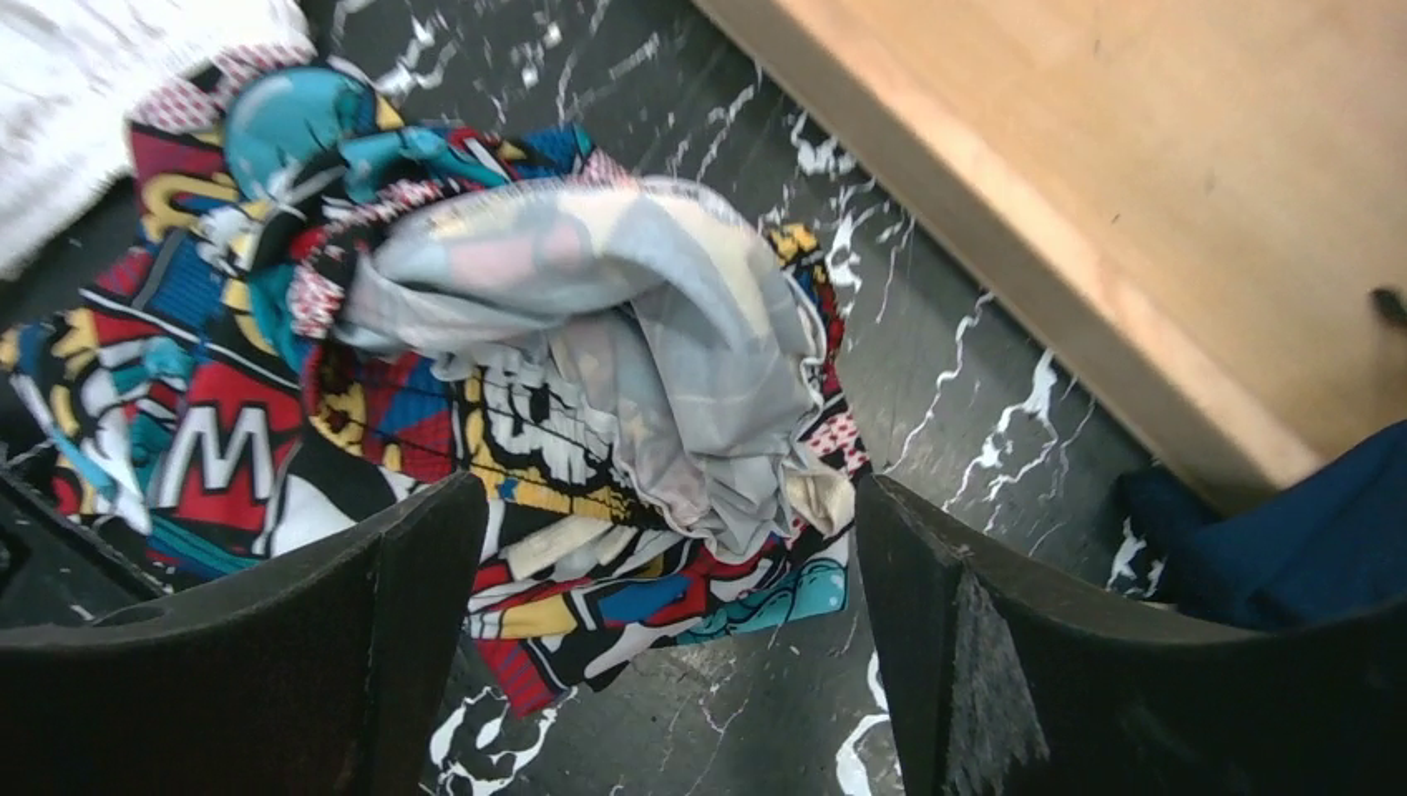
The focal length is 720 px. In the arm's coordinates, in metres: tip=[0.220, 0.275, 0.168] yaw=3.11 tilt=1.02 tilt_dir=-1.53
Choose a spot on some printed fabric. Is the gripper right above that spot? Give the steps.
Printed fabric: at (246, 423)
Where the gripper would land: (700, 495)
Gap right in the image ≈ -0.174 m
Gap up in the image ≈ 0.029 m
Image right, in the arm's axes = (cos(yaw), sin(yaw)) = (cos(3.11), sin(3.11)) = (-1.000, 0.032)
Image up, in the arm's axes = (-sin(yaw), cos(yaw)) = (-0.032, -1.000)
Move = gap right · image right + gap up · image up = -0.174 · (-1.000, 0.032) + 0.029 · (-0.032, -1.000) = (0.173, -0.035) m
Target = tip + move = (0.220, 0.275) + (0.173, -0.035) = (0.393, 0.240) m
Length of the move = √(0.173² + (-0.035)²) = 0.177 m
Lined up (within 0.02 m)? 0.177 ≥ 0.02, so no
